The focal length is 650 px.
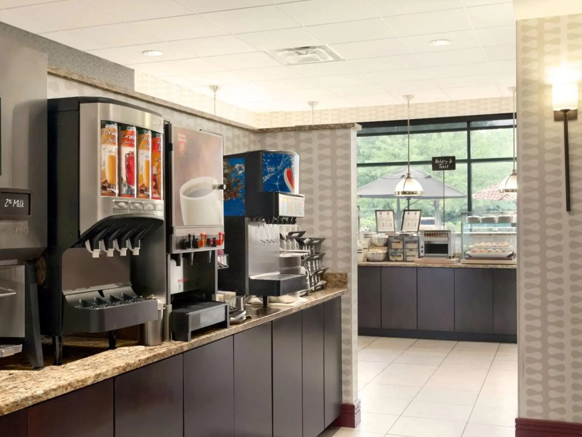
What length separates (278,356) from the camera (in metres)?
3.42

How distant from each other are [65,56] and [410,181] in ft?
15.0

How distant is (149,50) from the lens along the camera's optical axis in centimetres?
634

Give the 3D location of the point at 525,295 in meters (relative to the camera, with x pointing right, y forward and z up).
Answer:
(1.53, 4.28, -0.50)

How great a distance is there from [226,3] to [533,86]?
91.2 inches

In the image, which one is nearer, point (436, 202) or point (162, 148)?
point (162, 148)

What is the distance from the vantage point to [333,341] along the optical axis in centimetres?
431

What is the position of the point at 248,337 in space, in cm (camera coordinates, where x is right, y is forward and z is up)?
(-20, 307, -56)

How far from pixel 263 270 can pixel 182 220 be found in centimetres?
114

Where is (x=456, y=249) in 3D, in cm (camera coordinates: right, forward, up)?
(214, 848, -40)

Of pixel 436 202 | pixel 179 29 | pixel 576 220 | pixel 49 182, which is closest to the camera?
pixel 49 182

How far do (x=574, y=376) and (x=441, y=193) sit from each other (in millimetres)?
5206

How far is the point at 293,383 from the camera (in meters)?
3.59

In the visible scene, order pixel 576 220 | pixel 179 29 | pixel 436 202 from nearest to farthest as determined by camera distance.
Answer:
pixel 576 220 → pixel 179 29 → pixel 436 202

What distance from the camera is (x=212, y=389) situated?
2.73 metres

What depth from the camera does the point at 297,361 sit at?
3654mm

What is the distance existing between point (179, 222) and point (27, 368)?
780mm

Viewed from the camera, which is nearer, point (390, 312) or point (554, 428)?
point (554, 428)

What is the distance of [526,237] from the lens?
4265mm

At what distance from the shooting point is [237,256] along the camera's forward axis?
3.46 metres

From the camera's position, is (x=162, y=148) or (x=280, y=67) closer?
(x=162, y=148)

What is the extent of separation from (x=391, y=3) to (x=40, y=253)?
3.75 m

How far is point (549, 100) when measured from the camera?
4.20 m
